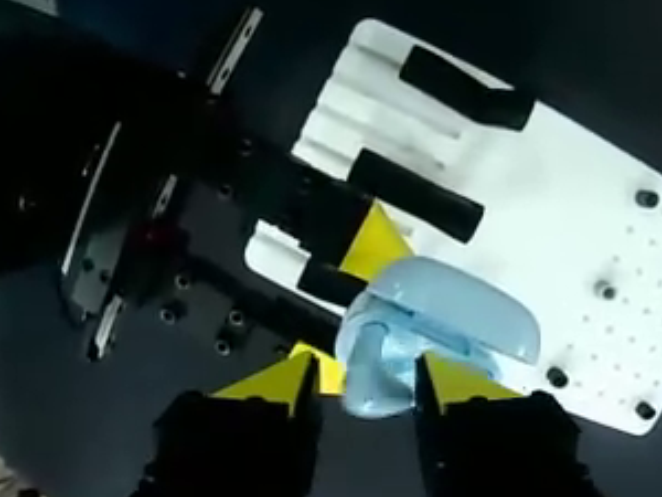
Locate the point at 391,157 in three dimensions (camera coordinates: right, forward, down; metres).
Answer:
(0.033, 0.249, -0.049)

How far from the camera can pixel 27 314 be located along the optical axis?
0.998 feet

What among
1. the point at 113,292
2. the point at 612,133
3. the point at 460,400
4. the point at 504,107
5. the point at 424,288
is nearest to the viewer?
the point at 460,400

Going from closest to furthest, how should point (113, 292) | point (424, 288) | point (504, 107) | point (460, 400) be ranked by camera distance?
point (460, 400), point (424, 288), point (113, 292), point (504, 107)

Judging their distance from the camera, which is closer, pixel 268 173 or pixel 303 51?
pixel 268 173

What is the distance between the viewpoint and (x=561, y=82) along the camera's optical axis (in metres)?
0.236

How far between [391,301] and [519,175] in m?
0.155

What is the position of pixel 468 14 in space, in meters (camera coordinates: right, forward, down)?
(0.078, 0.237, -0.134)

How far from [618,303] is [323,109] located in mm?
212

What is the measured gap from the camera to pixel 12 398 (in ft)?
1.059

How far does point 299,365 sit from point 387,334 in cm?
3.9

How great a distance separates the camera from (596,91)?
0.769 feet

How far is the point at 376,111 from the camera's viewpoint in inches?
9.70

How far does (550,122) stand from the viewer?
23.5cm

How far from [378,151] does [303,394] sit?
7.34 inches

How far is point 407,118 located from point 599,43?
13.2 cm

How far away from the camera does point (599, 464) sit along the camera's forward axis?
0.270m

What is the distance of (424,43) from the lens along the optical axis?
24.0 centimetres

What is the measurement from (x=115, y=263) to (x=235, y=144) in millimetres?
52

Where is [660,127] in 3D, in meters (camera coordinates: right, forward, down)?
(0.205, 0.232, -0.071)

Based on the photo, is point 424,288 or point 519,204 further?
point 519,204

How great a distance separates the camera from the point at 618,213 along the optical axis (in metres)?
0.238

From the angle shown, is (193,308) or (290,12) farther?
(290,12)
